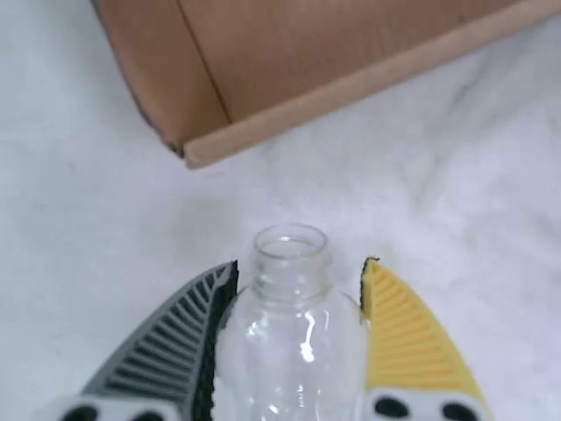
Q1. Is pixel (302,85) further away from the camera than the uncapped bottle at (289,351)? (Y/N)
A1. Y

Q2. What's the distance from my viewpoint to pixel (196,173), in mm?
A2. 135 millimeters

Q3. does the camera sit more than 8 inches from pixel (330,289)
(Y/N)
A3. N

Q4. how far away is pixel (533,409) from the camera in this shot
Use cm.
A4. 13.9 centimeters

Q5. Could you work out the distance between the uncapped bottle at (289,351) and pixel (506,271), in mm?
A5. 82 millimeters

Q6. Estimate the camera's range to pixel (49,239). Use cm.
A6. 14.4 centimeters

